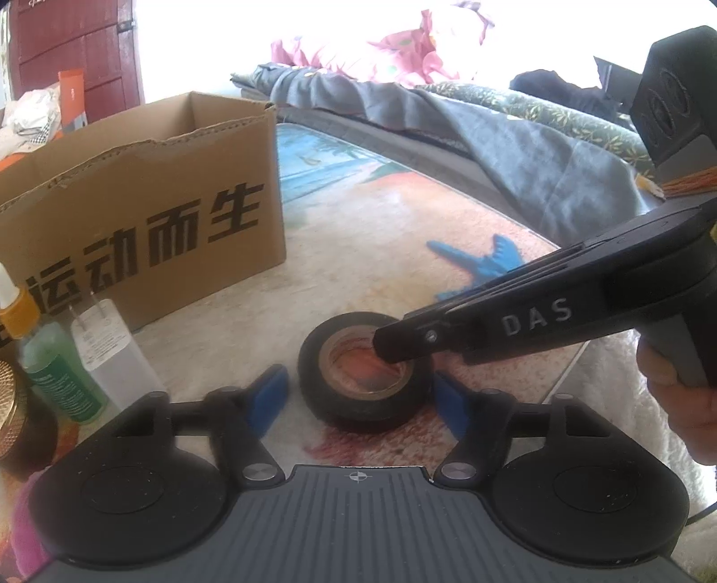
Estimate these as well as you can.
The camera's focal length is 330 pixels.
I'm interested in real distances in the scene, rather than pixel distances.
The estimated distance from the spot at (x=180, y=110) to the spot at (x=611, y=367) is 43.3 cm.
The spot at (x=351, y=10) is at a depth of 155.2 cm.
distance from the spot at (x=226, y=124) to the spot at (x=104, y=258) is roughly 9.3 cm
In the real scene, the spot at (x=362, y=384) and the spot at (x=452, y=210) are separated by 20.6 cm, point to point.
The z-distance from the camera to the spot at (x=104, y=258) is 13.6 cm.
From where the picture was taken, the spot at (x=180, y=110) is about 27.4 cm away.
